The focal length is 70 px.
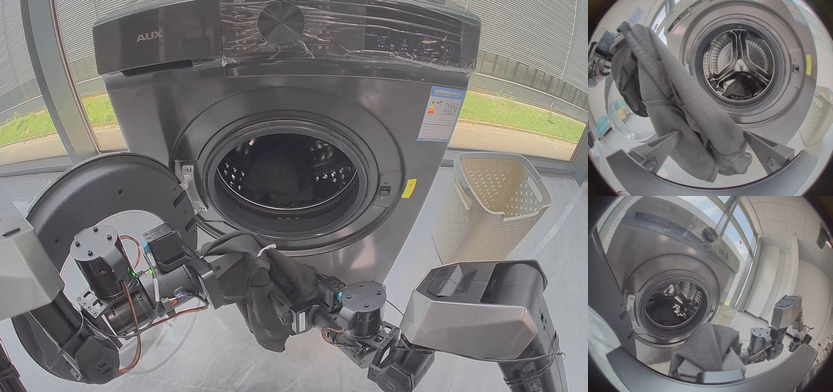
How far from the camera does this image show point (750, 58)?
0.344 metres

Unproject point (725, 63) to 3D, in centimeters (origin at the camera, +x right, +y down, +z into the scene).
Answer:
(11.3, -25.3, 45.7)

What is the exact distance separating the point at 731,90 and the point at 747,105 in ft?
0.484

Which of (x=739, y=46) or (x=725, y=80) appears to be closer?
(x=739, y=46)

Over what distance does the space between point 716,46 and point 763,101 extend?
0.497 metres

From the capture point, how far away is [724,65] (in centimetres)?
46.7

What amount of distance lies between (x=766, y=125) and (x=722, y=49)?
542 millimetres

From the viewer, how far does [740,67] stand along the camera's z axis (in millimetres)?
399

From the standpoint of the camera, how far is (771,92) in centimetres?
15.0

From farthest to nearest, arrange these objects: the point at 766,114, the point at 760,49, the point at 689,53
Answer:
the point at 760,49 → the point at 689,53 → the point at 766,114

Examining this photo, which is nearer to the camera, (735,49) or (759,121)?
(759,121)

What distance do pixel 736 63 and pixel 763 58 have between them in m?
0.188

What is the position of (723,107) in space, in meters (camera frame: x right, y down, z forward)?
(0.057, 0.038, 0.277)

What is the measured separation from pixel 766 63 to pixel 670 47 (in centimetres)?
57.1

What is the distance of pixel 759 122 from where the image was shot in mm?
206

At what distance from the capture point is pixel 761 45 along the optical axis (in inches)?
10.69

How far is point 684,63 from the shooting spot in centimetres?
26.7

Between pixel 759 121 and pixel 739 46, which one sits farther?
pixel 739 46

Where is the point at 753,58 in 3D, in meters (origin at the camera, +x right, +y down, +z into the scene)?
(0.272, -0.253, 0.337)

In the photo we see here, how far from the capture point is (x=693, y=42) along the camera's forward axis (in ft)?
0.652

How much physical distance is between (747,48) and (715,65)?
0.282m

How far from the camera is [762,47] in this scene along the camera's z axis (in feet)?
0.901

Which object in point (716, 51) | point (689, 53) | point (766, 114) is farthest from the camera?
point (716, 51)
